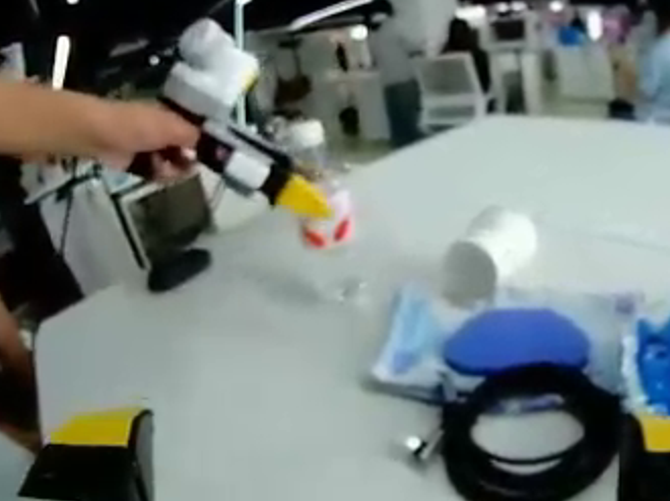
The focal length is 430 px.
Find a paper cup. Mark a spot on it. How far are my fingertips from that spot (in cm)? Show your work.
Where the fingertips would meet: at (415, 403), depth ≈ 12.8 cm
Paper cup: at (496, 246), depth ≈ 34.1 cm
Ahead = object depth − fingertip depth = 34.1 − 12.8 = 21.3 cm
Right of the fingertips ≈ 8.4 cm
Down from the fingertips ≈ -4.0 cm
Straight-line distance = √(ahead² + right² + down²) = √(21.3² + 8.4² + (-4.0)²) = 23.2 cm
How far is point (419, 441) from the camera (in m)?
0.238
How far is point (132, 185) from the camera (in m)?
0.580
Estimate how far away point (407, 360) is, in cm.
31.2
